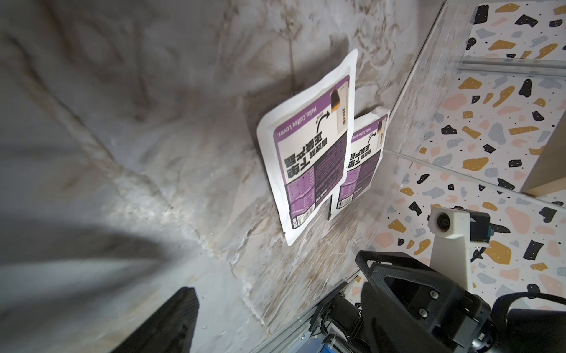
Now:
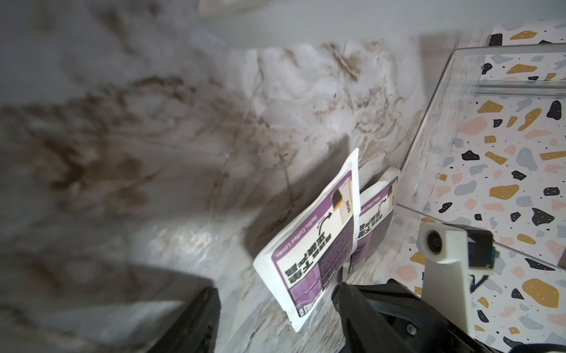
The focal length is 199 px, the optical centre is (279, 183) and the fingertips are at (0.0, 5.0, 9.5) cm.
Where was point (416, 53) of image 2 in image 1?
out of view
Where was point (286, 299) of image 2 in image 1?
[282, 197]
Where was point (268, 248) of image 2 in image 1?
[272, 122]
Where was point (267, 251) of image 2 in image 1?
[270, 126]
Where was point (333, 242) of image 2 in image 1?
[328, 151]
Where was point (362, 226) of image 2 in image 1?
[353, 155]
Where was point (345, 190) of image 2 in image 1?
[343, 95]
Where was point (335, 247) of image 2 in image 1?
[329, 159]
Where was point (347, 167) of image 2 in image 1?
[346, 69]
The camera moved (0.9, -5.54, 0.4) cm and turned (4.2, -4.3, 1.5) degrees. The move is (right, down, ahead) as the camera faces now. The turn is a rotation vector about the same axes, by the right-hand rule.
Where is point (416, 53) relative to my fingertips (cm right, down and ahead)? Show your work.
In image 1: out of view, so can't triangulate
Depth by eye ≈ 17.8 cm
Right of the camera ≈ 12.3 cm
Down from the camera ≈ -10.9 cm
From the fingertips = (right, down, depth) − fingertips = (12.3, -10.9, 17.8) − (0.0, 5.0, 9.5) = (12.3, -15.9, 8.3) cm
Between the fingers? no
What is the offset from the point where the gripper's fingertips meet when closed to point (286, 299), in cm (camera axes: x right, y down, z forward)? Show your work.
In image 1: (282, 197)
Lens distortion: small
With the camera's turn undone = (282, 197) rotated by (-4.2, 4.3, -1.5) degrees = (298, 212)
Parallax in y = 212 − 299 = -87 px
Pixels from centre = 212 − 183 = 29 px
Depth = (focal length × move down − pixels from centre × move ahead) ÷ parallax = (199 × (-5.54) − 29 × 0.4) ÷ (-87) = (-1102.46 − 11.6) ÷ (-87) = -1114.06 ÷ (-87) = 12.8 cm
Right of the camera ≈ 0.4 cm
Down from the camera ≈ 7.0 cm
From the fingertips = (right, down, depth) − fingertips = (0.4, 7.0, 12.8) − (0.0, 5.0, 9.5) = (0.4, 2.0, 3.3) cm
Between the fingers? no
